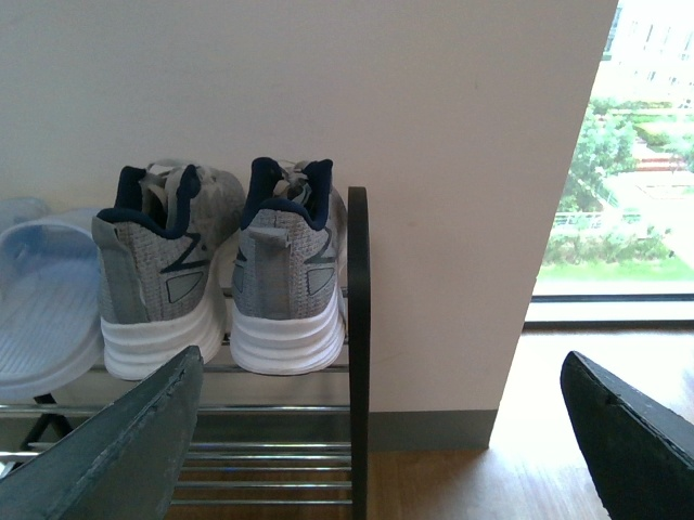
Prompt: How far apart are the point at x=142, y=425 and the point at x=453, y=172 in real space, point to point?
Response: 0.456 meters

Prompt: which one is more distant the point at x=592, y=311 or the point at x=454, y=321
Response: The point at x=592, y=311

Prompt: How far off is the point at x=453, y=172 from whoever took this picture?
Response: 0.482 meters

